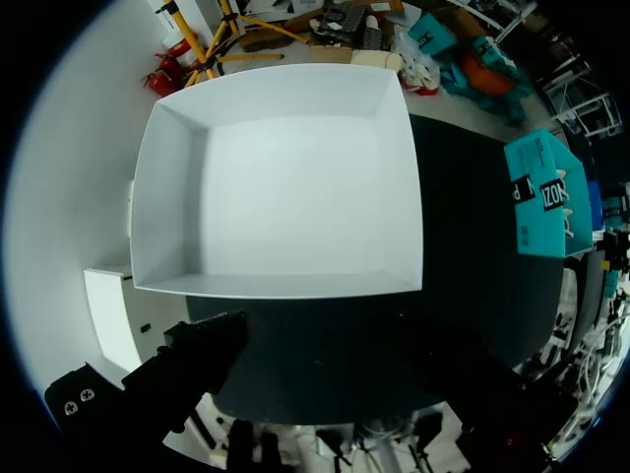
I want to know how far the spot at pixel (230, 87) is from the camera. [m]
In camera coordinates, the spot at pixel (230, 87) has a depth of 0.222 metres.
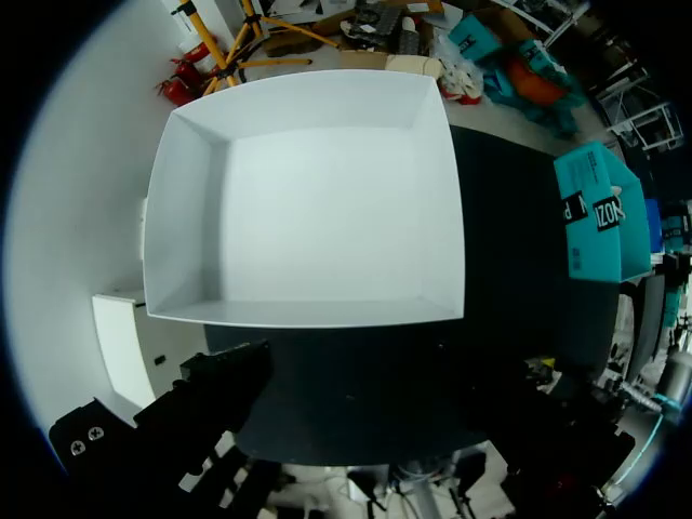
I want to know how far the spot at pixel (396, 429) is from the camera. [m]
In camera coordinates, the spot at pixel (396, 429) has a depth of 0.348 metres.
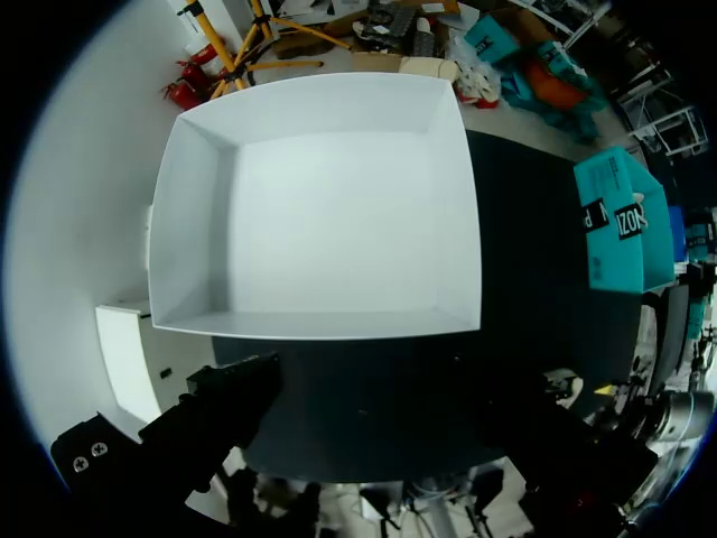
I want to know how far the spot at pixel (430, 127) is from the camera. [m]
In camera coordinates, the spot at pixel (430, 127) has a depth of 0.311 metres.
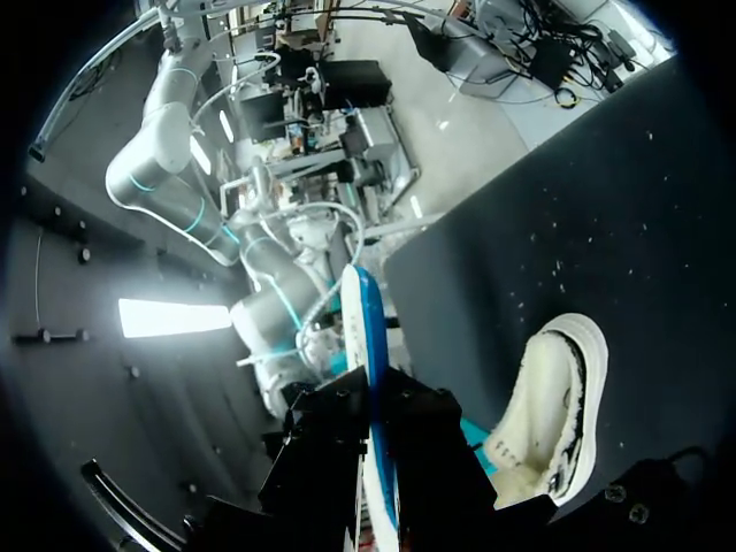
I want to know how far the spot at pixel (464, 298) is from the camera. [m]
In camera coordinates, the spot at pixel (464, 298) has a depth of 0.347 metres.
